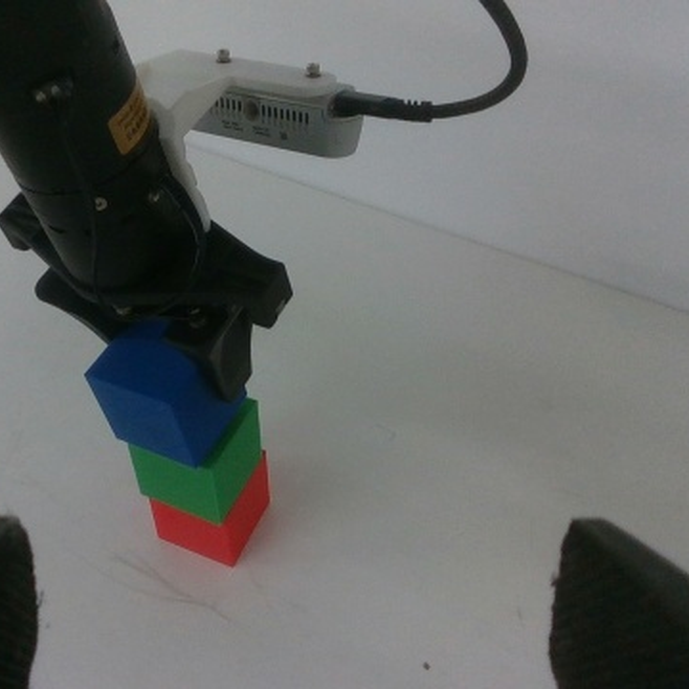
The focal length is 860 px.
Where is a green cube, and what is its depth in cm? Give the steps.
Pixel: (201, 488)
Edge pixels: (148, 495), (260, 450)
Apparent span = √((260 - 148)² + (495 - 450)²) = 121 px
True span ≈ 6.6 cm
Depth = focal length · true span / apparent span = 860 · 6.6 / 121 = 46.9 cm
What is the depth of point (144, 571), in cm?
49.9
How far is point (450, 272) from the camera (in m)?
0.669
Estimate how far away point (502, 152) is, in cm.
62.8
